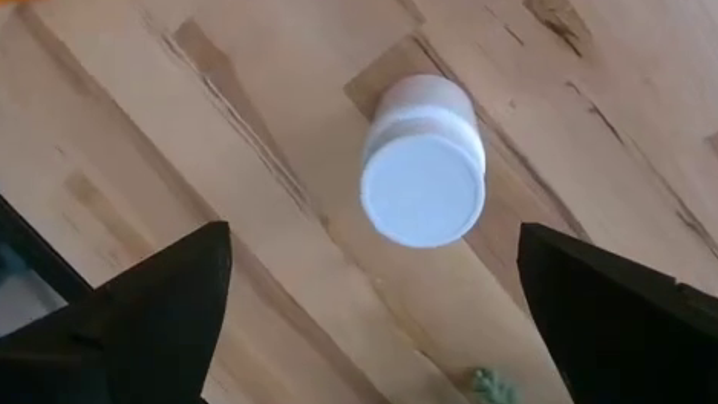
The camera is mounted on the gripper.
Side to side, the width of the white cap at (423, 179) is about 3 cm.
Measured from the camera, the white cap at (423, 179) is 14 cm away.
